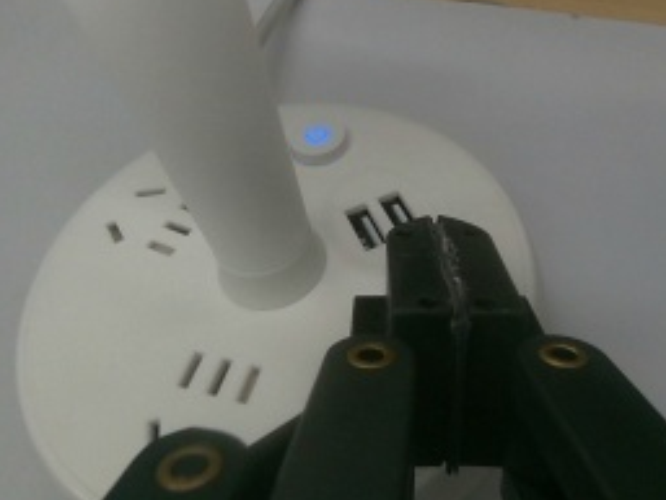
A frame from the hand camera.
Q: in the picture how much farther away the blue-lit button near <317, 138> is than point <374, 286>
Answer in a sentence.
A: The blue-lit button near <317, 138> sits 3.5 cm further back.
Q: in the picture how much farther away point <1, 45> is than point <102, 332>
Answer in a sentence.
A: Point <1, 45> sits 14.1 cm further back.
Q: in the picture how much farther away point <68, 112> is than point <478, 488>
Answer in a sentence.
A: Point <68, 112> sits 12.0 cm further back.
